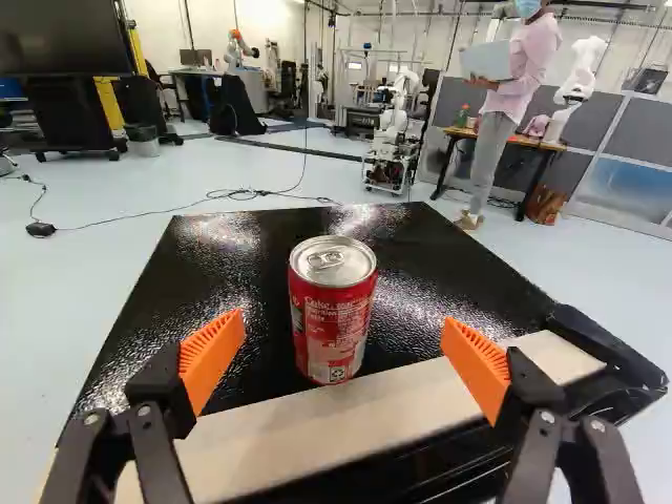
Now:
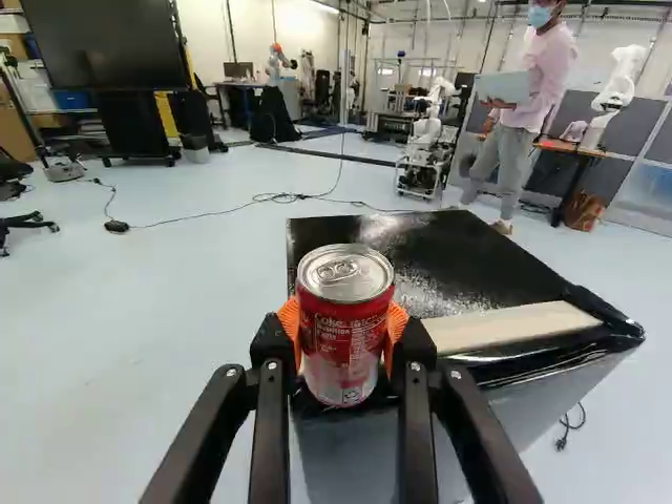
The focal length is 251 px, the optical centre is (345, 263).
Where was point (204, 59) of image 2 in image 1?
[158, 45]
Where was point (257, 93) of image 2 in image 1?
[217, 83]
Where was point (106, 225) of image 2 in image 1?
[28, 228]
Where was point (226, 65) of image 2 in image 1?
[182, 52]
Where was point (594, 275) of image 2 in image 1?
[559, 269]
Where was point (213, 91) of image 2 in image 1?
[168, 80]
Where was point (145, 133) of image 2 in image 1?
[83, 124]
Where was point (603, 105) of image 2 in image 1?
[565, 97]
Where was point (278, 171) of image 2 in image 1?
[238, 166]
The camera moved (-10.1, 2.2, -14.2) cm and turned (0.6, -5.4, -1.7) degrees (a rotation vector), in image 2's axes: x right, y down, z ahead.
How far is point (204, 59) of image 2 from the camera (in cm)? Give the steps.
Same point in image 1: (158, 45)
Lens distortion: too large to triangulate
Depth by eye ≈ 532.0 cm
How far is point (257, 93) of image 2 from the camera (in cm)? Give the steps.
Same point in image 1: (217, 83)
Lens distortion: small
Without the rotation = (217, 83) rotated by (-0.6, 5.4, 1.7) degrees = (251, 91)
Parallax in x = 251 − 257 = -6 px, too small to triangulate
Depth by eye ≈ 558.8 cm
